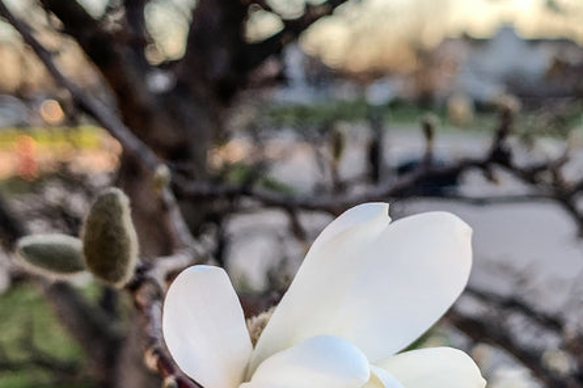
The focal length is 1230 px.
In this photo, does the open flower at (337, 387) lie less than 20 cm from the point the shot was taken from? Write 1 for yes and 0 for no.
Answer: 0
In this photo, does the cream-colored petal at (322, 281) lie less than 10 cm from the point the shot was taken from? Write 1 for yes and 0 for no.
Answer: 0
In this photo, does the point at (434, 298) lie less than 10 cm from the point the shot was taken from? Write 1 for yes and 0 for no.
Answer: 0
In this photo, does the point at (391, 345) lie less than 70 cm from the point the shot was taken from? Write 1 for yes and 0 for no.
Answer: 1
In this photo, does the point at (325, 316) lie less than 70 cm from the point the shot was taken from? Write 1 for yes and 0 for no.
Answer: 1
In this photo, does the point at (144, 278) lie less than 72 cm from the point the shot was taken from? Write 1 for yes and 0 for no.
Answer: 1
